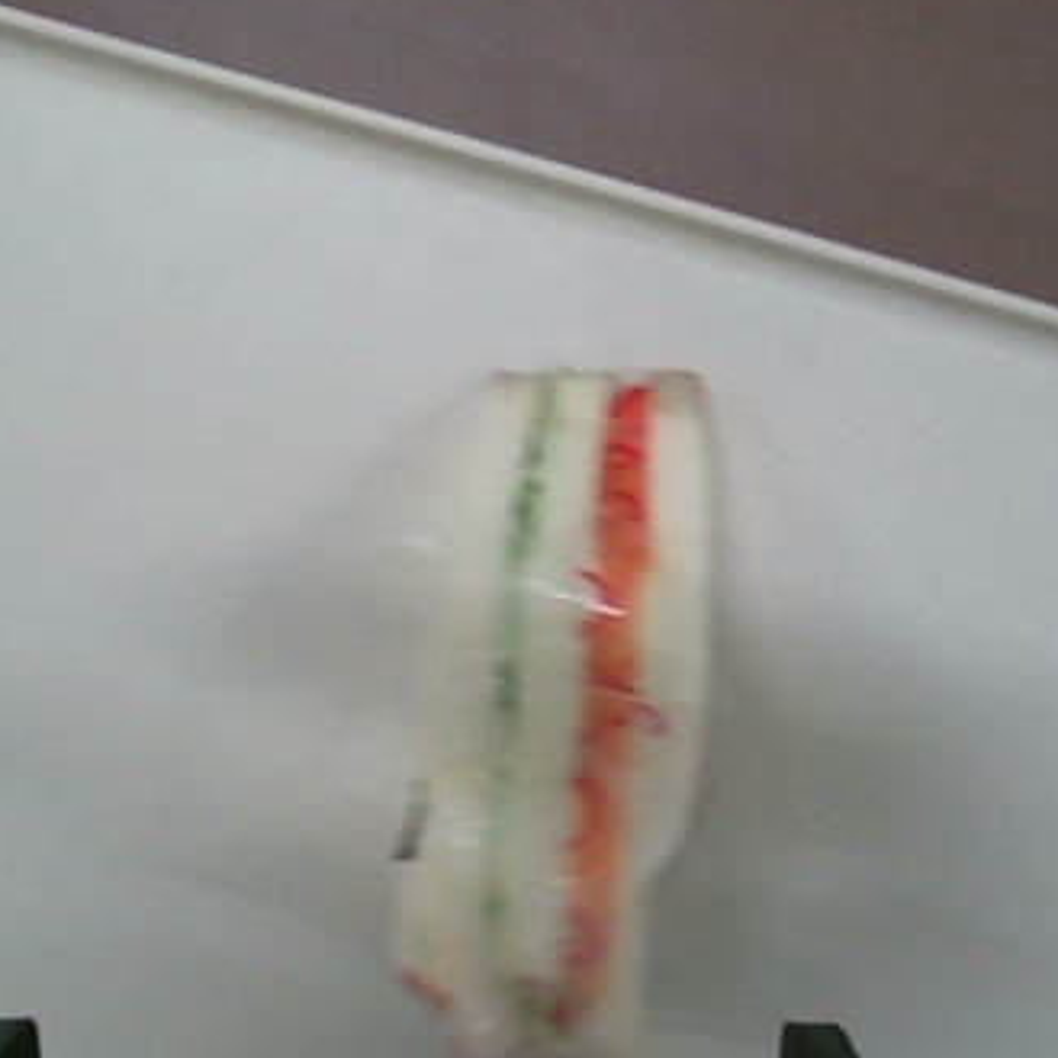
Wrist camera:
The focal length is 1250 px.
Held at the same distance in front of a wrist camera, which would block less of the view, the sandwich or the tray @ (27, 496)? Answer: the sandwich
If a lid made to fit the tray @ (27, 496) were put over the sandwich, would it be too small? Answer: no
